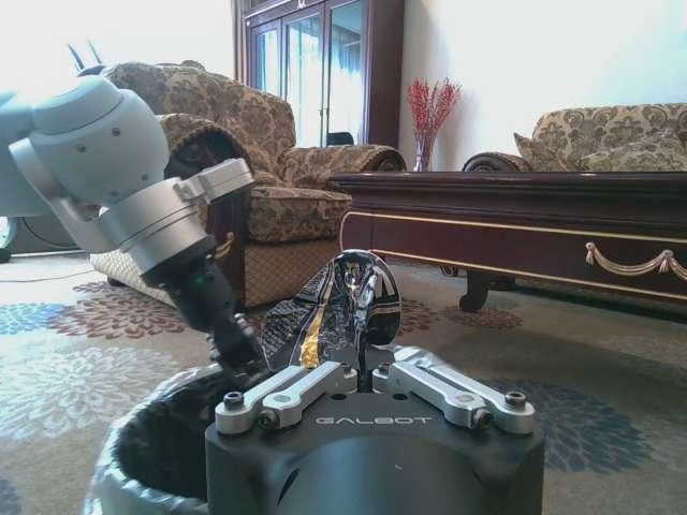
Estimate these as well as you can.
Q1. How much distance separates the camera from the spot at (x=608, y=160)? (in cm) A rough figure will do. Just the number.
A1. 202

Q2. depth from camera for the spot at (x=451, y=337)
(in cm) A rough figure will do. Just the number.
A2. 137

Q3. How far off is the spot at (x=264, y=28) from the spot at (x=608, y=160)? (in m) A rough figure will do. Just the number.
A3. 3.08

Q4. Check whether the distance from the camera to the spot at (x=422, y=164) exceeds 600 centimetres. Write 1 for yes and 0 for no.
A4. 0

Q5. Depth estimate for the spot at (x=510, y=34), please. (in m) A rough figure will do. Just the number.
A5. 2.75

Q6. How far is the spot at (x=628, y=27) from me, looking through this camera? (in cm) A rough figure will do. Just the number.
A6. 234

